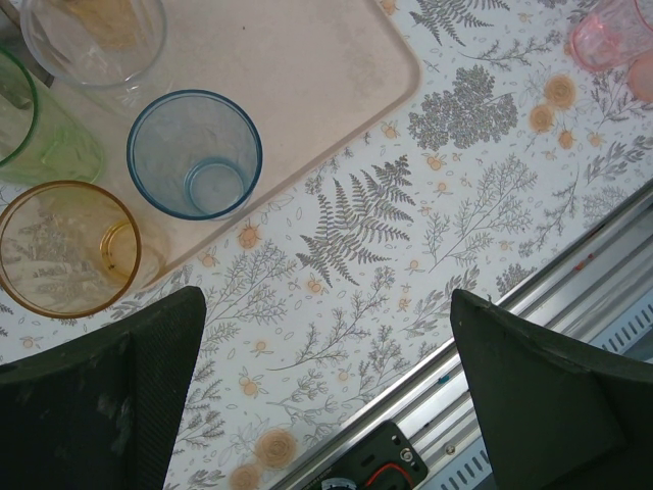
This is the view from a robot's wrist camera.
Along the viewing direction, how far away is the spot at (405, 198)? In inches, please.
16.6 inches
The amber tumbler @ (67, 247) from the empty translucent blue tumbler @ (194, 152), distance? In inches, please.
5.1 inches
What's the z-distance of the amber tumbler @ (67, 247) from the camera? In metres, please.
0.307 metres
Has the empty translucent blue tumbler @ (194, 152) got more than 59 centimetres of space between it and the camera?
No
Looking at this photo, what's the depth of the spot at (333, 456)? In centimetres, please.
40.3 centimetres
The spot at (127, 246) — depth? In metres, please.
0.370 metres
